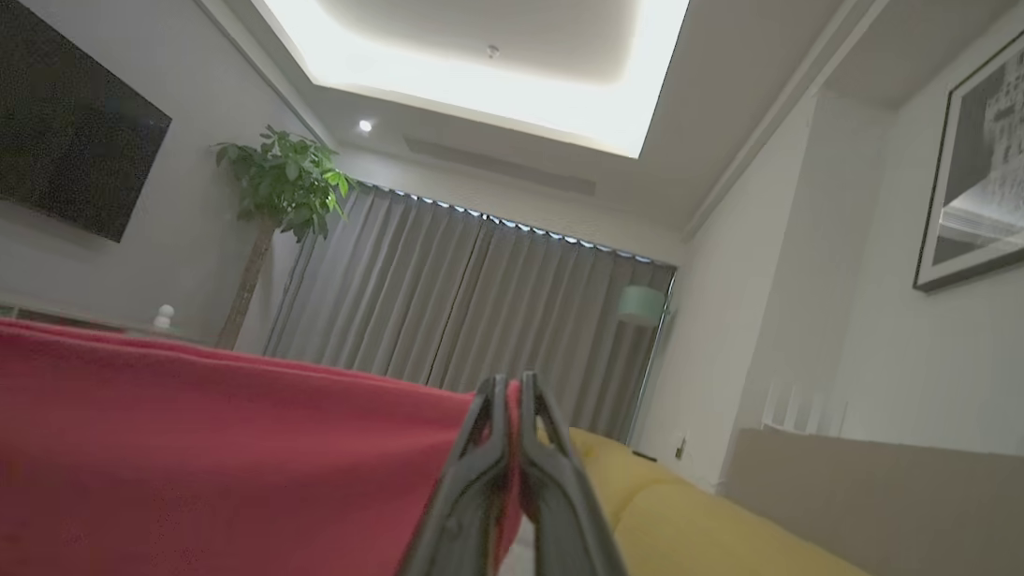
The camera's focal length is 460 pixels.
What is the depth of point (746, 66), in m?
1.894
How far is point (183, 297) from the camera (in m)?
2.782
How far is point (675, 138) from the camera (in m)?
2.481
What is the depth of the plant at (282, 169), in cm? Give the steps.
Physical size ≈ 58.1 cm
Edges: (263, 220), (296, 136)
Apparent size = √((296 − 263)² + (220 − 136)²) = 90 px
Distance = focal length × physical size / apparent size = 460 × 58.1 / 90 = 297.0 cm
